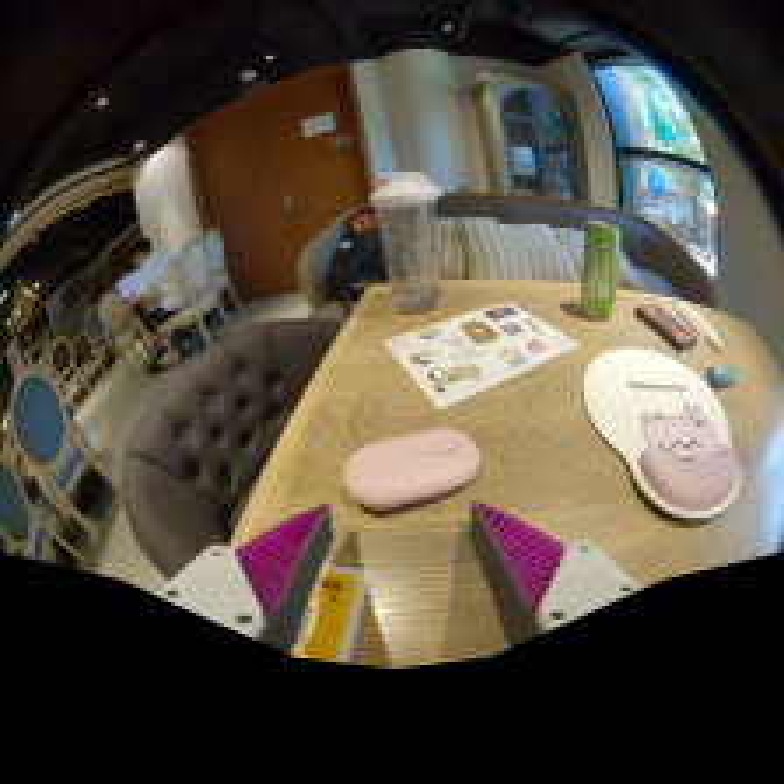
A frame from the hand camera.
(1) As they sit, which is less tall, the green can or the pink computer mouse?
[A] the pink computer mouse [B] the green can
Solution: A
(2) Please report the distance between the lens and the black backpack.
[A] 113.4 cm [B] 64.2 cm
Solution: A
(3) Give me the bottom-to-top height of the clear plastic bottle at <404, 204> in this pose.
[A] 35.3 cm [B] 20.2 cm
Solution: B
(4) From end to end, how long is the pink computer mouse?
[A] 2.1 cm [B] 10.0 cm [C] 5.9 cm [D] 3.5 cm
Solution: B
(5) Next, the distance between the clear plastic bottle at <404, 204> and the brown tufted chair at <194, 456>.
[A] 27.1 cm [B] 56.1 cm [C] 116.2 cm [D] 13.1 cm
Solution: B
